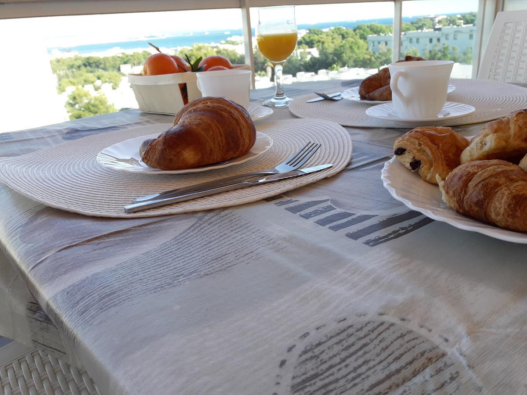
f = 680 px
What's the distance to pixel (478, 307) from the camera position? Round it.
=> 18 in
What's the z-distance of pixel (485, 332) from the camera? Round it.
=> 18 in
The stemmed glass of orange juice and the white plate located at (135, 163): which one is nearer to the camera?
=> The white plate
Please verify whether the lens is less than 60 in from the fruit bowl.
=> Yes
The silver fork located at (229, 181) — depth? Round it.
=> 26 in
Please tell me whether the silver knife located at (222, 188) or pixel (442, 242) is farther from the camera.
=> The silver knife located at (222, 188)
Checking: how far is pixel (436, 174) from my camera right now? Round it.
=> 22 in
